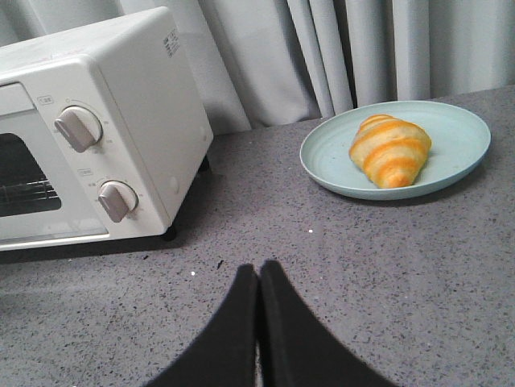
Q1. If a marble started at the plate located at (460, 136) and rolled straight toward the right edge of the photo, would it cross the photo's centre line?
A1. No

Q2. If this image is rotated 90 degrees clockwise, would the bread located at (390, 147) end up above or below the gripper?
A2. Below

